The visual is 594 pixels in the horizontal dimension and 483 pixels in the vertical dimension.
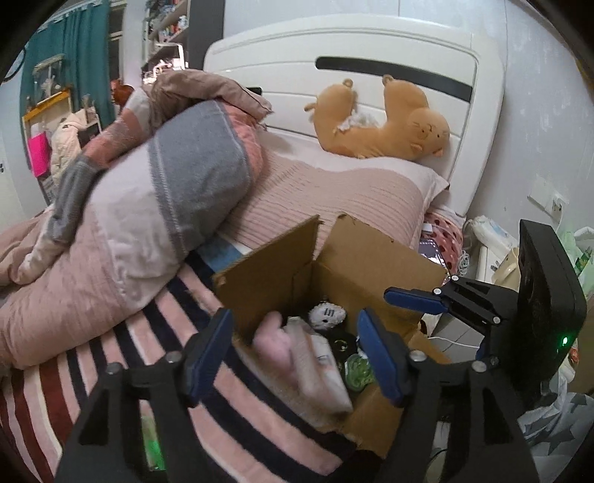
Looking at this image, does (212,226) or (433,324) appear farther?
(212,226)

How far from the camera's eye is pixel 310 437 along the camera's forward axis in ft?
0.69

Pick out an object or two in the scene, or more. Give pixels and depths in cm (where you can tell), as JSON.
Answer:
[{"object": "striped blanket", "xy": [74, 375]}, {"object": "white fuzzy ball toy", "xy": [326, 316], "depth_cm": 28.0}, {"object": "open cardboard box", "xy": [267, 275], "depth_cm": 22.6}, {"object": "pink pillow", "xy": [334, 197], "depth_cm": 44.8}, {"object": "green toy", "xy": [358, 373], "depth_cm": 22.6}, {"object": "orange plush cat", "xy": [389, 126], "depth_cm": 50.8}]

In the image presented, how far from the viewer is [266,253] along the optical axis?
0.21 meters

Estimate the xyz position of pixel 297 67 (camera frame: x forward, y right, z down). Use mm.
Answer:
(661, 4, -699)

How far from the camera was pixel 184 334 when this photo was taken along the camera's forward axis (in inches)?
12.24

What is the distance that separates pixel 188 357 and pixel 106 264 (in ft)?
1.12

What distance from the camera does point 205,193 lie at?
1.233ft

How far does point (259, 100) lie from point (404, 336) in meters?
0.61

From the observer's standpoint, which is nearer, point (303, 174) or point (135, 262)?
point (135, 262)

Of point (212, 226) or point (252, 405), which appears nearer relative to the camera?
point (252, 405)

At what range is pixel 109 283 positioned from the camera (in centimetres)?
27.8

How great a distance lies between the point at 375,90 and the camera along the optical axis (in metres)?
0.54

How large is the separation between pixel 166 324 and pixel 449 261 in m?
0.58

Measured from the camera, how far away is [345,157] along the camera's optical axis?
24.51 inches

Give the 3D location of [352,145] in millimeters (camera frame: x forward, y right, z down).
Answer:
(599, 164, -308)

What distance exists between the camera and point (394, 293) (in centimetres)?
18.7

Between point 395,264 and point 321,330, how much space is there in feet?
0.41
